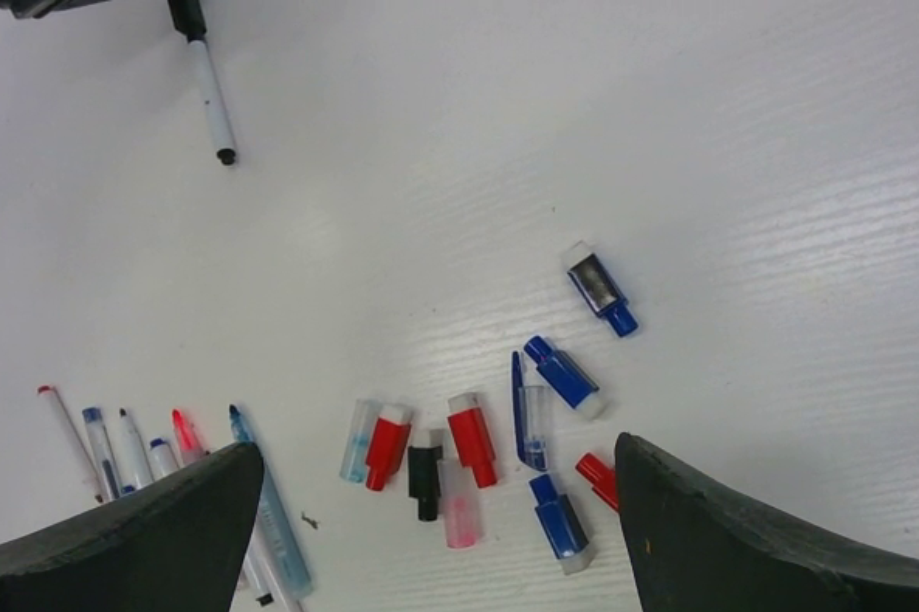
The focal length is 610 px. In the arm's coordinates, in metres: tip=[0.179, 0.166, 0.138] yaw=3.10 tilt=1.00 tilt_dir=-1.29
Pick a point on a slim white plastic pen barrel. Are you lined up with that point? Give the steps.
Slim white plastic pen barrel: at (48, 394)
Going straight down, the gripper lands at: (567, 434)
Gap right in the image ≈ -0.337 m
Gap up in the image ≈ 0.021 m
Image right, in the arm's axes = (cos(yaw), sin(yaw)) = (cos(3.10), sin(3.10)) = (-0.999, 0.042)
Image up, in the arm's axes = (-sin(yaw), cos(yaw)) = (-0.042, -0.999)
Move = gap right * image right + gap up * image up = -0.337 * (-0.999, 0.042) + 0.021 * (-0.042, -0.999) = (0.336, -0.035) m
New position = tip + move = (0.179, 0.166) + (0.336, -0.035) = (0.515, 0.131) m
Distance to move = sqrt(0.336^2 + (-0.035)^2) = 0.338 m
Lined up (within 0.02 m)? 0.338 >= 0.02, so no
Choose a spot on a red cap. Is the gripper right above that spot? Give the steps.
Red cap: at (589, 465)
Going straight down, the gripper lands at: (567, 434)
Gap right in the image ≈ 0.010 m
Gap up in the image ≈ -0.012 m
Image right, in the arm's axes = (cos(yaw), sin(yaw)) = (cos(3.10), sin(3.10)) = (-0.999, 0.042)
Image up, in the arm's axes = (-sin(yaw), cos(yaw)) = (-0.042, -0.999)
Move = gap right * image right + gap up * image up = 0.010 * (-0.999, 0.042) + (-0.012) * (-0.042, -0.999) = (-0.009, 0.012) m
New position = tip + move = (0.179, 0.166) + (-0.009, 0.012) = (0.170, 0.178) m
Distance to move = sqrt((-0.009)^2 + 0.012^2) = 0.015 m
Lined up (within 0.02 m)? 0.015 < 0.02, so yes
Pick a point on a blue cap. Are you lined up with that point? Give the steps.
Blue cap: at (620, 318)
Going straight down, the gripper lands at: (567, 434)
Gap right in the image ≈ 0.024 m
Gap up in the image ≈ 0.045 m
Image right, in the arm's axes = (cos(yaw), sin(yaw)) = (cos(3.10), sin(3.10)) = (-0.999, 0.042)
Image up, in the arm's axes = (-sin(yaw), cos(yaw)) = (-0.042, -0.999)
Move = gap right * image right + gap up * image up = 0.024 * (-0.999, 0.042) + 0.045 * (-0.042, -0.999) = (-0.026, -0.044) m
New position = tip + move = (0.179, 0.166) + (-0.026, -0.044) = (0.153, 0.122) m
Distance to move = sqrt((-0.026)^2 + (-0.044)^2) = 0.051 m
Lined up (within 0.02 m)? 0.051 >= 0.02, so no
